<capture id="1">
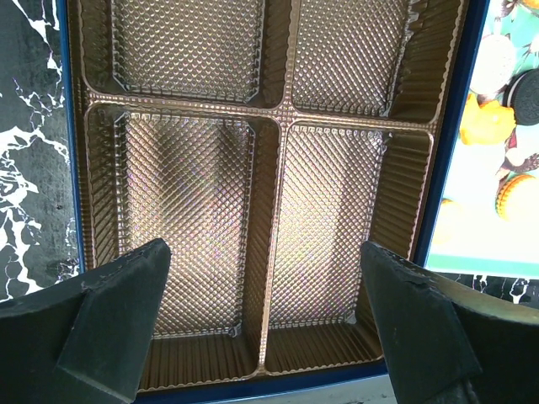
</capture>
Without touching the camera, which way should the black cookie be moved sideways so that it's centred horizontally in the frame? Left.
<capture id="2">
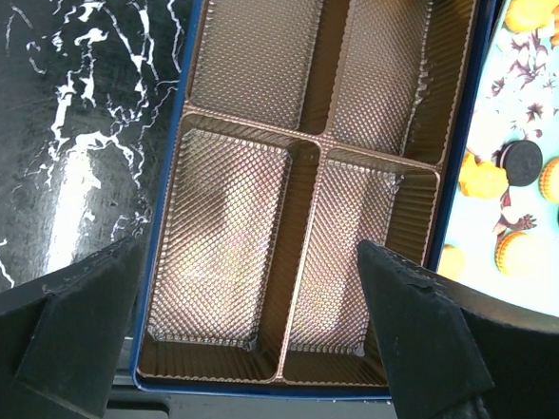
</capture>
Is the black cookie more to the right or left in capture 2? Right.
